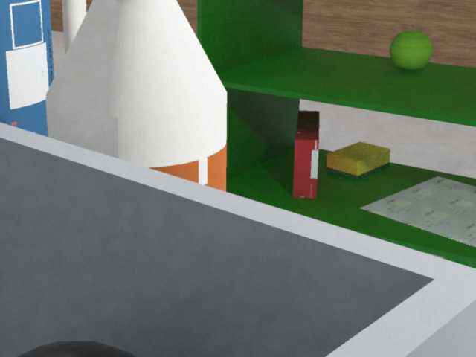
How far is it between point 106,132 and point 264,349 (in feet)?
0.339

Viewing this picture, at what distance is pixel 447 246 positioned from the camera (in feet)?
3.621

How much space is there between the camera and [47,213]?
0.792 ft

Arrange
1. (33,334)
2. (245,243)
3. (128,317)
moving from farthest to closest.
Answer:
(33,334)
(128,317)
(245,243)

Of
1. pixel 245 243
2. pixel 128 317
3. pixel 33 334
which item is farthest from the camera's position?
pixel 33 334

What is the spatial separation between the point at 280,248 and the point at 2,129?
11.1 centimetres

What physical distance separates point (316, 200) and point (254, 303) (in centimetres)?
106.7

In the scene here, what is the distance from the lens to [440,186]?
132.4cm

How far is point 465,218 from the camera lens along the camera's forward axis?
1198mm

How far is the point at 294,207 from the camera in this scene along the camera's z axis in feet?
4.036

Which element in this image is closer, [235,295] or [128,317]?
[235,295]

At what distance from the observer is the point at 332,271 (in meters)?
0.179

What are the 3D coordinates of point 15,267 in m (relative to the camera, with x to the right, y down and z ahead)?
(-0.069, 0.028, 0.260)

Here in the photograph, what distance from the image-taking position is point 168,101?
27.2 centimetres

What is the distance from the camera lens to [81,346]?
0.194 meters

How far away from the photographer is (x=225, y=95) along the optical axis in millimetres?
295

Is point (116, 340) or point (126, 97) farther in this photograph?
point (126, 97)

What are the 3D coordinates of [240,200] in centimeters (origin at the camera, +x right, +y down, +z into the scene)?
(0.1, 0.5, 20.1)

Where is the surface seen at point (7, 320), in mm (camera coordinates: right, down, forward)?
(-75, 46, 271)

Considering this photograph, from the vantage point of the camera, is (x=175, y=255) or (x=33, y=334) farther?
(x=33, y=334)

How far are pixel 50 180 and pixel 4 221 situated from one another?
0.031 metres

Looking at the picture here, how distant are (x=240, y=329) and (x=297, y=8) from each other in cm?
126.9

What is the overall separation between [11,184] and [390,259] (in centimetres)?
12.7
